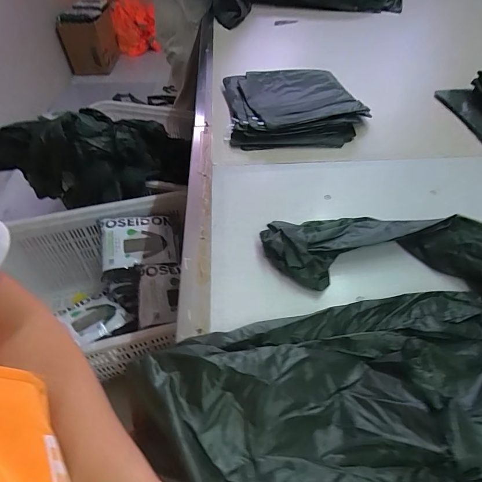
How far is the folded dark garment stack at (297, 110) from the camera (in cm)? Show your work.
Opposite edges: (229, 114), (370, 109)
Physical span ≈ 38.0 cm
Span in the image = √((370 - 229)² + (114 - 109)²) = 141 px
Focal length ≈ 340 px
Distance = focal length · physical span / span in the image = 340 · 38.0 / 141 = 91.6 cm
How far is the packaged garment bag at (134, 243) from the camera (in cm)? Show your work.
Opposite edges: (101, 243), (176, 243)
Physical span ≈ 27.2 cm
Span in the image = 176 - 101 = 75 px
Distance = focal length · physical span / span in the image = 340 · 27.2 / 75 = 123.3 cm
